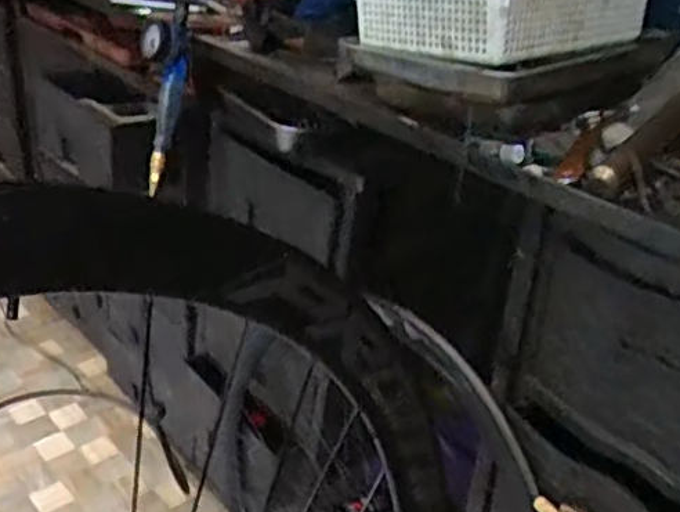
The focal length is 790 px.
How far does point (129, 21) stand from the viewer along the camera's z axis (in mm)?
1440

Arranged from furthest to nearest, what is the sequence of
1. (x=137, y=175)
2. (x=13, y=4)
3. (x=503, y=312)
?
(x=13, y=4), (x=137, y=175), (x=503, y=312)

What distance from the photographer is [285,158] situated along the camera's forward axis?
44.22 inches

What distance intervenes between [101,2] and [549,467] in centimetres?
116.7

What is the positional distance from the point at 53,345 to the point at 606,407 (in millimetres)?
1459

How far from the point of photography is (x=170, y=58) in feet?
3.90

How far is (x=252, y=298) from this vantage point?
0.34 meters

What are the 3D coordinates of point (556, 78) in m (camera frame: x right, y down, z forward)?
(0.262, -0.215, 0.957)

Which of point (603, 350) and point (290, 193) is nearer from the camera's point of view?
point (603, 350)

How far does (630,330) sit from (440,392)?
0.26 metres

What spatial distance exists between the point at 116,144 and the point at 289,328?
3.198ft

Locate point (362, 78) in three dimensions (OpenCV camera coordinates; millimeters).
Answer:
(31, -241, 1069)

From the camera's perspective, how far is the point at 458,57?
2.964 ft

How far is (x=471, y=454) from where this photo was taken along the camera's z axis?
0.96m

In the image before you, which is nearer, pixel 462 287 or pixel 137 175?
pixel 462 287

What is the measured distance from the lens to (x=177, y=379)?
5.297 ft

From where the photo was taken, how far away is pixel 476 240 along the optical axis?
36.84 inches

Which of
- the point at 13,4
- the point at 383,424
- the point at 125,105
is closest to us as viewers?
the point at 383,424

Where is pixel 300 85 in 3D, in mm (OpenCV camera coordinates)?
(-54, -236, 1089)

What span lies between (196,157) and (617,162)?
2.310ft

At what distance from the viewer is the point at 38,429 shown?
167.3 centimetres

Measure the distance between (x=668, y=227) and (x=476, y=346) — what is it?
0.32 metres

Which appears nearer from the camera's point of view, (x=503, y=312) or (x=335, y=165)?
(x=503, y=312)
